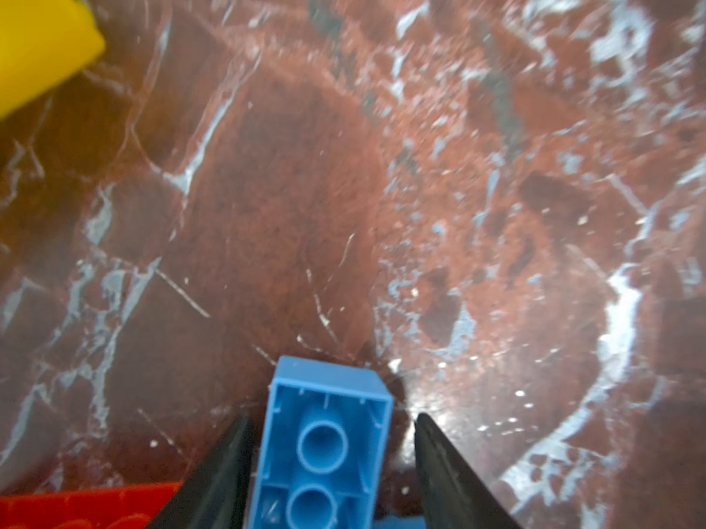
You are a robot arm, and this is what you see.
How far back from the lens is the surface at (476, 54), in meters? 0.107 meters
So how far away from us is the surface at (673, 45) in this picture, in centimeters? 11.9 centimeters
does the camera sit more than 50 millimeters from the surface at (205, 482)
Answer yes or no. Yes
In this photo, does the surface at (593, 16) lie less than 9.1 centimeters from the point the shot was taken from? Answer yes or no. No
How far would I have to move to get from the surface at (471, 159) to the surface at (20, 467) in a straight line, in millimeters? 174 millimeters
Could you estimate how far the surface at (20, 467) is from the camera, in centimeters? 8.5 centimeters
